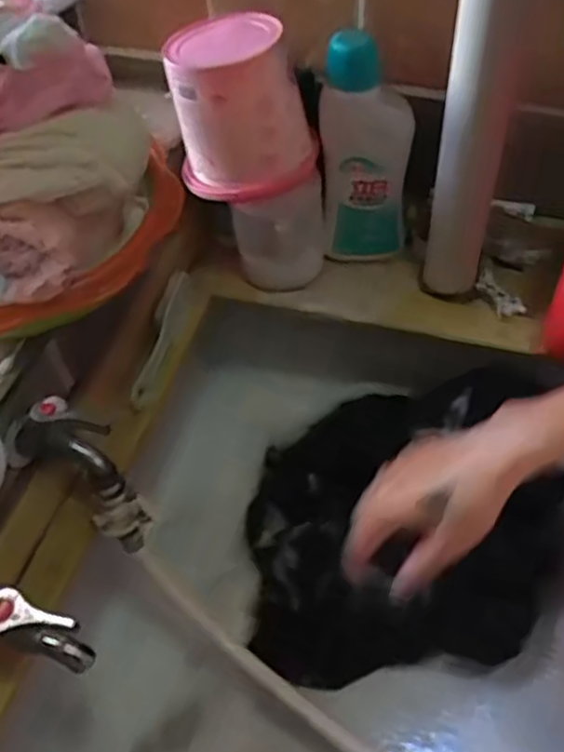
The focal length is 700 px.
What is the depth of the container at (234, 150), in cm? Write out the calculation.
Edge pixels: (225, 15), (272, 290)
Real size ≈ 28.6 cm
Size in pixels = √((272 - 225)² + (290 - 15)²) = 279 px
Depth = focal length · real size / size in pixels = 700 · 28.6 / 279 = 71.8 cm
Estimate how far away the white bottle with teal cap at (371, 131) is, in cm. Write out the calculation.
Edge pixels: (366, 32), (366, 261)
Real size ≈ 23.7 cm
Size in pixels = 261 - 32 = 229 px
Depth = focal length · real size / size in pixels = 700 · 23.7 / 229 = 72.4 cm
